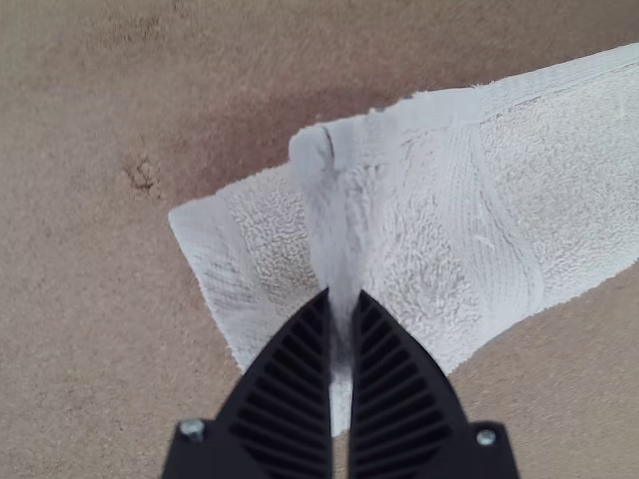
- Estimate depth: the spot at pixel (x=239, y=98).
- About 215 millimeters
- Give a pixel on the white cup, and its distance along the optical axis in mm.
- White cup not found
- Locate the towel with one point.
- (x=399, y=240)
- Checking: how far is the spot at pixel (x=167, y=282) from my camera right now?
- About 202 millimeters
